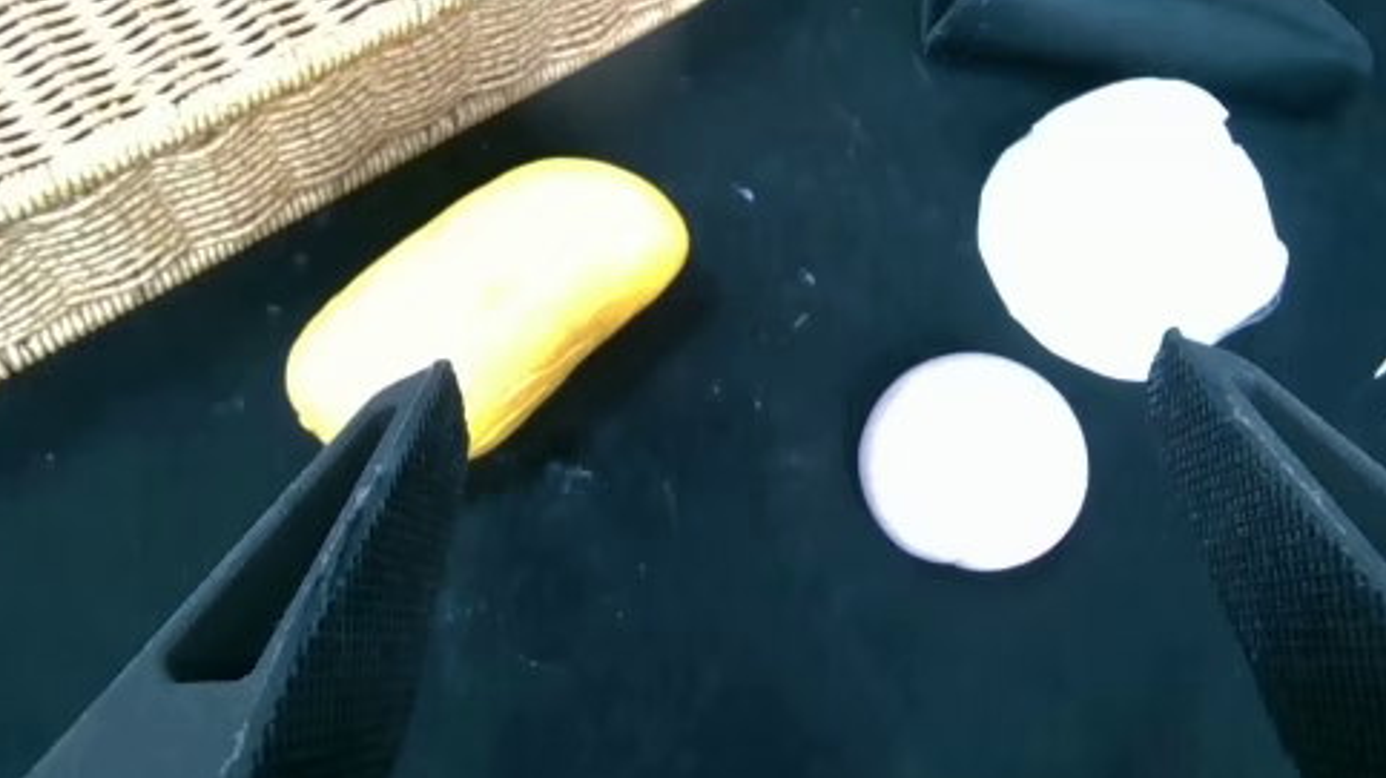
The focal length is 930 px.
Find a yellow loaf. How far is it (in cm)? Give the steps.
Position in the image: (549, 256)
Edge pixels: (416, 233), (552, 388)
Size in pixels = √((552 − 416)² + (388 − 233)²) = 206 px
True size ≈ 5.5 cm
Depth = focal length × true size ÷ size in pixels = 930 × 5.5 ÷ 206 = 24.8 cm
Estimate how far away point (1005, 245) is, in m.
0.329
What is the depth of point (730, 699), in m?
0.274
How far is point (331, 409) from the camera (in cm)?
23.6
